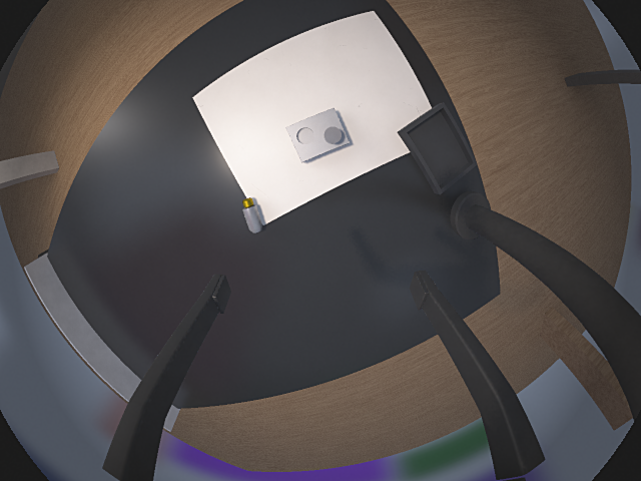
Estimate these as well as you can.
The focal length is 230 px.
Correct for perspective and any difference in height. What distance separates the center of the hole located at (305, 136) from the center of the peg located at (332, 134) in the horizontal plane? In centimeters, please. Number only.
4

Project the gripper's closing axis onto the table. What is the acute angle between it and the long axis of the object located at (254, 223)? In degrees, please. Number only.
77

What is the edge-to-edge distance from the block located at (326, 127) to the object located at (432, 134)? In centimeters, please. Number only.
8

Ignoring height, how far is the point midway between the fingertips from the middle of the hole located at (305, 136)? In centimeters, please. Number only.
10

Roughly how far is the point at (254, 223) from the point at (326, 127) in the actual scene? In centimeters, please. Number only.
18

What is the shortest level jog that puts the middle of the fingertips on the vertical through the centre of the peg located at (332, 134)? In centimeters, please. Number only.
10

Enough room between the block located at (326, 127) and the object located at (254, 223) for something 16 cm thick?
no

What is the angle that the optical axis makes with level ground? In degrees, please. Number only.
69

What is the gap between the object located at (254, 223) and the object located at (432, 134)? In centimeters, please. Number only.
25

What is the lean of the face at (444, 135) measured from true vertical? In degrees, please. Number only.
90

